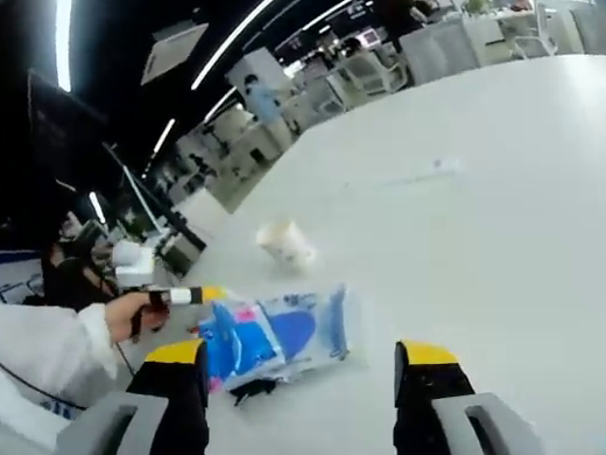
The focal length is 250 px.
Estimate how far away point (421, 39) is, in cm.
94.0
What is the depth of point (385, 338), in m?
0.229
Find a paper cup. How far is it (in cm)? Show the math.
Pixel: (280, 239)
Edge pixels: (274, 257), (300, 231)
Span in the image = √((300 − 274)² + (257 − 231)²) = 37 px
Actual span ≈ 5.7 cm
Depth = focal length × actual span ÷ span in the image = 250 × 5.7 ÷ 37 = 38.5 cm
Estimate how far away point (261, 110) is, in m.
3.364
